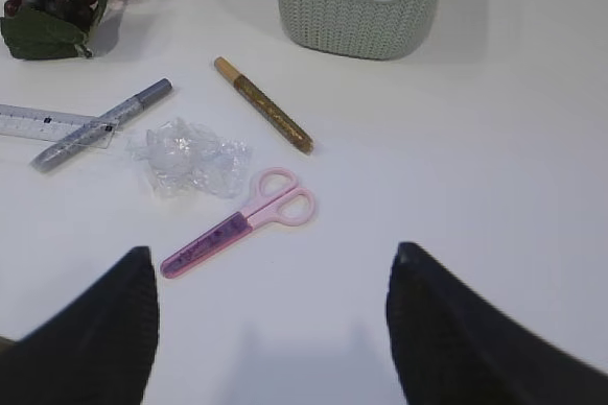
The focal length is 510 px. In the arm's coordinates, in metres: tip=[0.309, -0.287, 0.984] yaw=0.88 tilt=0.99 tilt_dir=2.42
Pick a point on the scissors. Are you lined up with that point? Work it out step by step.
Scissors: at (263, 210)
Going straight down, the gripper lands at: (248, 392)
Gap right in the image ≈ 0.010 m
Gap up in the image ≈ 0.124 m
Image right, in the arm's axes = (cos(yaw), sin(yaw)) = (cos(0.88), sin(0.88)) = (0.637, 0.771)
Image up, in the arm's axes = (-sin(yaw), cos(yaw)) = (-0.771, 0.637)
Move = gap right · image right + gap up · image up = 0.010 · (0.637, 0.771) + 0.124 · (-0.771, 0.637) = (-0.089, 0.087) m
Target = tip + move = (0.309, -0.287) + (-0.089, 0.087) = (0.220, -0.200) m
Distance to move = √((-0.089)² + 0.087²) = 0.124 m
Lined up (within 0.02 m)? 0.124 ≥ 0.02, so no
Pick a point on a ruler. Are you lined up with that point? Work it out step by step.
Ruler: at (0, 119)
Going straight down, the gripper lands at: (248, 392)
Gap right in the image ≈ -0.200 m
Gap up in the image ≈ 0.203 m
Image right, in the arm's axes = (cos(yaw), sin(yaw)) = (cos(0.88), sin(0.88)) = (0.637, 0.771)
Image up, in the arm's axes = (-sin(yaw), cos(yaw)) = (-0.771, 0.637)
Move = gap right · image right + gap up · image up = -0.200 · (0.637, 0.771) + 0.203 · (-0.771, 0.637) = (-0.284, -0.025) m
Target = tip + move = (0.309, -0.287) + (-0.284, -0.025) = (0.025, -0.312) m
Distance to move = √((-0.284)² + (-0.025)²) = 0.285 m
Lined up (within 0.02 m)? 0.285 ≥ 0.02, so no
